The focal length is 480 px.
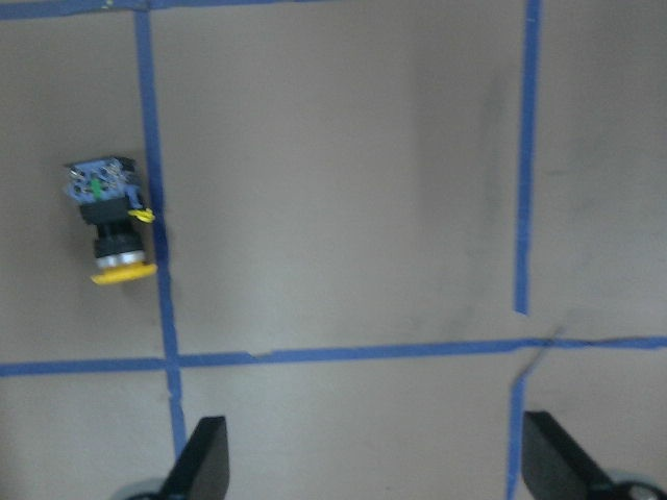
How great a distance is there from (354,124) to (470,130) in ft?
0.24

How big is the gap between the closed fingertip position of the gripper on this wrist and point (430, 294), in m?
0.18

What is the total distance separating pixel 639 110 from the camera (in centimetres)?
31.0

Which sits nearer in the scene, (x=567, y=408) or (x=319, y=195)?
(x=319, y=195)

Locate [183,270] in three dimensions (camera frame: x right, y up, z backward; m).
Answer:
(-0.102, -0.013, -0.328)

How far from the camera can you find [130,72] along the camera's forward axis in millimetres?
304

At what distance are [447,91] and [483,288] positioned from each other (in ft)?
0.43

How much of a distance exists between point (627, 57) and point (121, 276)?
13.52 inches

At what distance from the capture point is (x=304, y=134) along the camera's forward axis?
31.2 cm

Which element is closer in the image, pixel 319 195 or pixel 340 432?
pixel 319 195

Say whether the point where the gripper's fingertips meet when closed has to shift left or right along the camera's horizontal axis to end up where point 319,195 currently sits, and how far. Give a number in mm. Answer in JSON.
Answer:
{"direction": "left", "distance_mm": 22}

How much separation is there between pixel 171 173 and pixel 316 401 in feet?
0.61

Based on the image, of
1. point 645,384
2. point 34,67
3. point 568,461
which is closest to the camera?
point 568,461

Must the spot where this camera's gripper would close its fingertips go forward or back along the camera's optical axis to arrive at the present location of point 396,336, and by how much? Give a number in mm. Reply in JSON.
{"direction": "forward", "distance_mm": 176}

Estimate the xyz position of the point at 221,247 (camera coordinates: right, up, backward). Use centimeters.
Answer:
(-7.6, 0.3, -32.5)

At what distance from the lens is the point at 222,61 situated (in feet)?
0.99

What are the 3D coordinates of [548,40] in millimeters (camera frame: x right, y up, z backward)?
(134, 133, -302)

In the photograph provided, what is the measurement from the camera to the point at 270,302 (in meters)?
0.33

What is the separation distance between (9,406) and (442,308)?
316 millimetres

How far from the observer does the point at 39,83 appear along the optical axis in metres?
0.31

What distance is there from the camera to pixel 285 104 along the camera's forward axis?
1.011ft

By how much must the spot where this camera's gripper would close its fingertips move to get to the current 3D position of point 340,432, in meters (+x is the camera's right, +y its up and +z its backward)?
(-0.008, -0.073, -0.189)

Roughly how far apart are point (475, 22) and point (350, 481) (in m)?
0.33

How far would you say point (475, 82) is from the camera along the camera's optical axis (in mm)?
306

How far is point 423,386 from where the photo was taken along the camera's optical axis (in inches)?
13.52

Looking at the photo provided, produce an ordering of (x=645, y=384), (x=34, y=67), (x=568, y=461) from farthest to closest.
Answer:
(x=645, y=384), (x=34, y=67), (x=568, y=461)

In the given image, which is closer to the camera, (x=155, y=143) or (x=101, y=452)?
(x=155, y=143)
